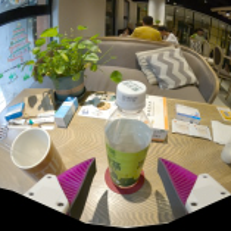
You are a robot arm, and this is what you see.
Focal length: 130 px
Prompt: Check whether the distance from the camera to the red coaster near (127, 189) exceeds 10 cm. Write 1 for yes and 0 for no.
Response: 1

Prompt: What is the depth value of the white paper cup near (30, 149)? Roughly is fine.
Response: Approximately 21 cm.

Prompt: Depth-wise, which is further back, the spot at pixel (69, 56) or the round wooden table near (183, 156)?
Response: The spot at pixel (69, 56).

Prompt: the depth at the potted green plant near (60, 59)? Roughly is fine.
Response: Approximately 36 cm.

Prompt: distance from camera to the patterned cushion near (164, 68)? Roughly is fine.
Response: Approximately 102 cm.

